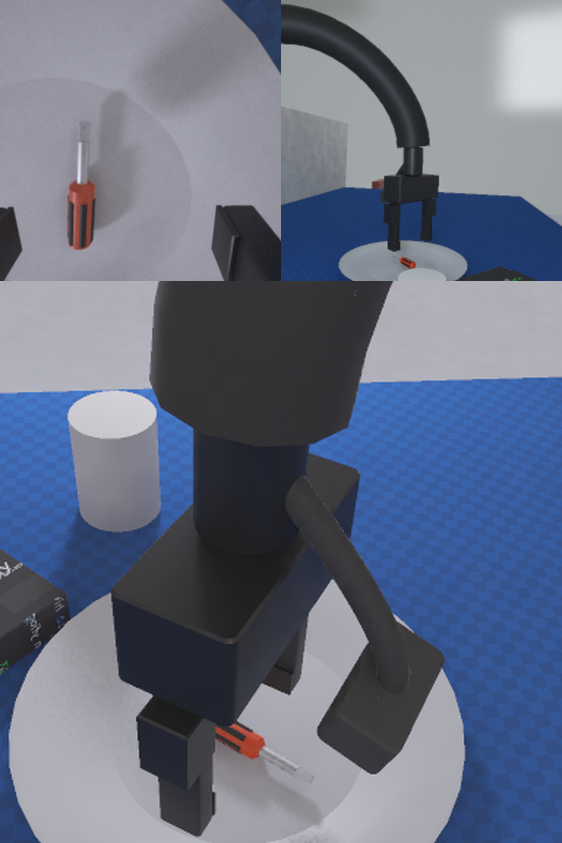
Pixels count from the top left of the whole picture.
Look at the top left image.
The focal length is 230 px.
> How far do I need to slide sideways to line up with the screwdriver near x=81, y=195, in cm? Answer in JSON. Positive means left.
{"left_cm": 2.0}
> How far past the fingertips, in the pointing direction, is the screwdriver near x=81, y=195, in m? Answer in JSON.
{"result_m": 0.023}
